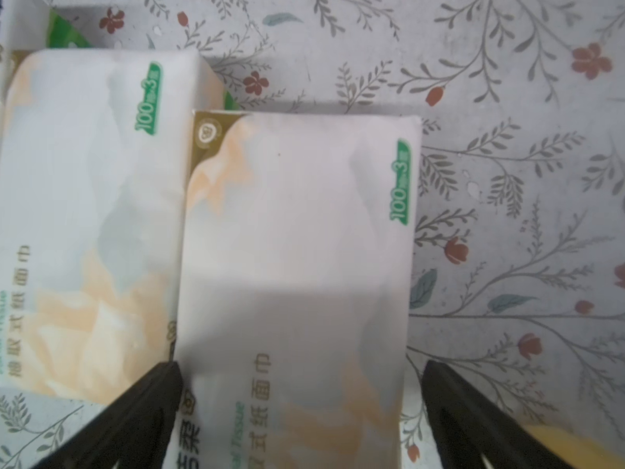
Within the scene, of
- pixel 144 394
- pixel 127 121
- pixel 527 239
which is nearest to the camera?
pixel 144 394

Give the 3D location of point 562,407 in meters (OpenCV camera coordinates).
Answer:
(0.124, 0.080, 0.138)

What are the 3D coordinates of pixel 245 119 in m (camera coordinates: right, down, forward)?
(-0.025, -0.040, 0.095)

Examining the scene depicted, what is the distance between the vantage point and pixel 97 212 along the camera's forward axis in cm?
9.5

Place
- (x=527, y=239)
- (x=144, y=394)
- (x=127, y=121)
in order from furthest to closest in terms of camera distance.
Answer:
1. (x=527, y=239)
2. (x=127, y=121)
3. (x=144, y=394)

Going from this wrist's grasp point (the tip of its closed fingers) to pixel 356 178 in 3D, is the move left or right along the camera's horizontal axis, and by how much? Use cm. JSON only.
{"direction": "right", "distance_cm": 1.9}

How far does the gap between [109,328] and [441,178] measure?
0.541 feet

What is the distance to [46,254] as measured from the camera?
95 mm

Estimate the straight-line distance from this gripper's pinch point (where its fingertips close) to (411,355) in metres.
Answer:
0.07

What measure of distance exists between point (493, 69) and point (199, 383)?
0.20 metres

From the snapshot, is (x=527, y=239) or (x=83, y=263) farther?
(x=527, y=239)

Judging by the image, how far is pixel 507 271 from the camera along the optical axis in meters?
0.14

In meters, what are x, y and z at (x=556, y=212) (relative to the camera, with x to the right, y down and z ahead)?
(0.126, -0.011, 0.142)

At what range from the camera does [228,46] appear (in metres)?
0.16

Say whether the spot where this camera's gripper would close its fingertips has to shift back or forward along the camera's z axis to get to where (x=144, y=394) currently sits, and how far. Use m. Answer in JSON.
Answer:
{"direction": "back", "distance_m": 0.022}

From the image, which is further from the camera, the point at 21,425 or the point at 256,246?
the point at 21,425

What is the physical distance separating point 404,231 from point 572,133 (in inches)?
4.99

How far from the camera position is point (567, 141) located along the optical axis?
0.14 m

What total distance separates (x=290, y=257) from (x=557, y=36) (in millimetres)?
184

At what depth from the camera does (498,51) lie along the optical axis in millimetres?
147

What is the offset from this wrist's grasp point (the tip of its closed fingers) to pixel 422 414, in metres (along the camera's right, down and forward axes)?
(0.061, 0.038, 0.046)

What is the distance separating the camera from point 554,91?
0.14m

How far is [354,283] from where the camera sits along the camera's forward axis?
0.09 meters

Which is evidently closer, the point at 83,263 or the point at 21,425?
the point at 83,263

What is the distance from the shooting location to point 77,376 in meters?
0.09

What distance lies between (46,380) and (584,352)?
0.788 feet

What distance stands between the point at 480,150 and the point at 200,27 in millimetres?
179
